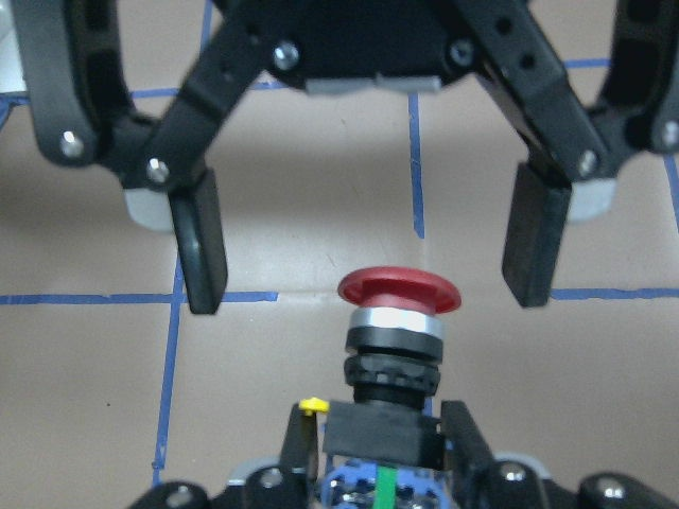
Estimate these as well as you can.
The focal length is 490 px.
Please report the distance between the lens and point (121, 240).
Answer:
About 51.2 cm.
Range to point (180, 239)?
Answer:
About 13.1 cm.
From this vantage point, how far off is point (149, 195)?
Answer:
About 12.4 cm.
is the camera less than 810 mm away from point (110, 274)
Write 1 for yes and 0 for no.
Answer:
1
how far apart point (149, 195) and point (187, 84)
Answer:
About 3.2 cm.
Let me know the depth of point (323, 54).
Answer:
About 10.8 cm.
